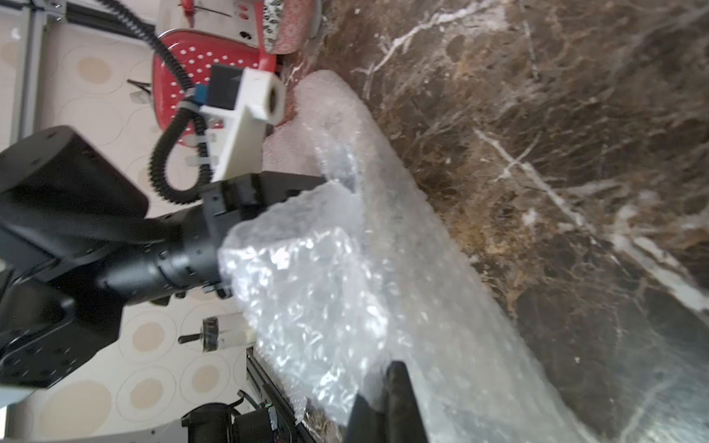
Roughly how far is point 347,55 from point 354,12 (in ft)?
0.13

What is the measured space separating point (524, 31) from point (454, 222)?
0.356 feet

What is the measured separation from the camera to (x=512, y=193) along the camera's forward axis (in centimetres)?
16.1

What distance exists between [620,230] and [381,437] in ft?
0.39

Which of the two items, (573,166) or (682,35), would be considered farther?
(573,166)

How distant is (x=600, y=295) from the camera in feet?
0.41

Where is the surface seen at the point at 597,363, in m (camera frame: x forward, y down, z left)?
(0.127, 0.057, -0.105)

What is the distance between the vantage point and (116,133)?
2.460 feet

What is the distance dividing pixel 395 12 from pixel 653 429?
0.29 metres

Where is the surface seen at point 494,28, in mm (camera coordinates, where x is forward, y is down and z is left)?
(169, -105, -83)

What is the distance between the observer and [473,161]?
0.606ft

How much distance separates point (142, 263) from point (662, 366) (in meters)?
0.29

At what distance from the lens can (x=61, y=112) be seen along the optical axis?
70.9 cm

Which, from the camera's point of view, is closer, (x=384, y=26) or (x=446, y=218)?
(x=446, y=218)

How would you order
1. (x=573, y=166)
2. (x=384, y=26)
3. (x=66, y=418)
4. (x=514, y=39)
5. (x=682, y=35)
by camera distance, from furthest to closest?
(x=66, y=418)
(x=384, y=26)
(x=514, y=39)
(x=573, y=166)
(x=682, y=35)

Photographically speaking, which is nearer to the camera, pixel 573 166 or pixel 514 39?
pixel 573 166

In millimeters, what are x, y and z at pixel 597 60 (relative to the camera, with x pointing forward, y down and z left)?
(122, -66, -107)

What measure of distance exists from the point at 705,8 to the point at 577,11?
4.7 centimetres

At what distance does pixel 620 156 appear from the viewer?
116 mm

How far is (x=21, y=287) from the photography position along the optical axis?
0.21 meters

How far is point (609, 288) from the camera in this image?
0.12 m

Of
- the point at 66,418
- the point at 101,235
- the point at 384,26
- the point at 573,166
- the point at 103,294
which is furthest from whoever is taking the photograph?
the point at 66,418

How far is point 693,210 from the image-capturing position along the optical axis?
98 millimetres
